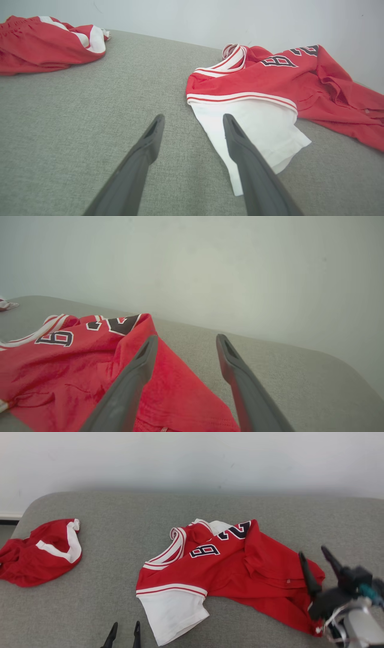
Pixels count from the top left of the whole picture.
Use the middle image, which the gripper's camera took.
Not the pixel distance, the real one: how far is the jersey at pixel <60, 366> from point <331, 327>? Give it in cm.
66.3cm.
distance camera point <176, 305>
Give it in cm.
54.1cm.
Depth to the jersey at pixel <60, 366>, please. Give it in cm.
18.6cm.
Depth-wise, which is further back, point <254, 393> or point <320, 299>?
Point <320, 299>.
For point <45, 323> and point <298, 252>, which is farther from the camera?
Point <298, 252>.
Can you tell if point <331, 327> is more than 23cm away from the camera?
Yes.
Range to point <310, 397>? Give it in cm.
22.0cm.
